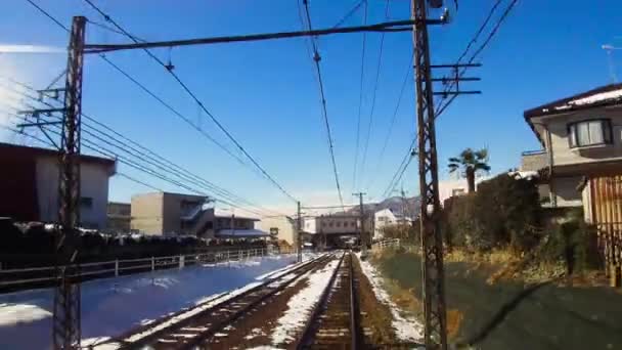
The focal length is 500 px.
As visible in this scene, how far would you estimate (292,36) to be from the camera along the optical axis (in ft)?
34.0

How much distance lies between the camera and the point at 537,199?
50.9ft

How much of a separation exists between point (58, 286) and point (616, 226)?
1262cm

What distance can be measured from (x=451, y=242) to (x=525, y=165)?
11.5 m

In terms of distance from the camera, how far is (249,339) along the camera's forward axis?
41.5 feet

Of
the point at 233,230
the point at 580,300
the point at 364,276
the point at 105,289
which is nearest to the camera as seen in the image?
the point at 580,300

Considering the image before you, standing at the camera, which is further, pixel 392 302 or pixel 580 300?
pixel 392 302

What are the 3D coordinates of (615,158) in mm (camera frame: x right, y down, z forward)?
(14202, -788, 23141)

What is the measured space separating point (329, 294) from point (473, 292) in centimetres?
1232

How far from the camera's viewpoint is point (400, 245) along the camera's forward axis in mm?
44938

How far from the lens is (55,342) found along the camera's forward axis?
10.8 metres

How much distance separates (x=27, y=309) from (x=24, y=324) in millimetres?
1218

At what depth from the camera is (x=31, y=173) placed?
3141 centimetres

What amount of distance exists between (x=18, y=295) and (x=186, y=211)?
60332mm

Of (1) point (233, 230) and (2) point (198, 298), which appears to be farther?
(1) point (233, 230)

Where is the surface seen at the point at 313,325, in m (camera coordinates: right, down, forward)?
(0.08, 4.53, 14.90)

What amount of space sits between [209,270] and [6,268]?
17.0m

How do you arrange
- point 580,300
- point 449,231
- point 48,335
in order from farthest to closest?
point 449,231
point 48,335
point 580,300

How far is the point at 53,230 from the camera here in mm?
18766

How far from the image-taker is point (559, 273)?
10555mm

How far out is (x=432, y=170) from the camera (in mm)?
10625

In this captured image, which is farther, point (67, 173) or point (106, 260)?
point (106, 260)

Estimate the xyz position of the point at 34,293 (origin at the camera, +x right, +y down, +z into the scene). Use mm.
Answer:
(-8471, 3617, 15180)
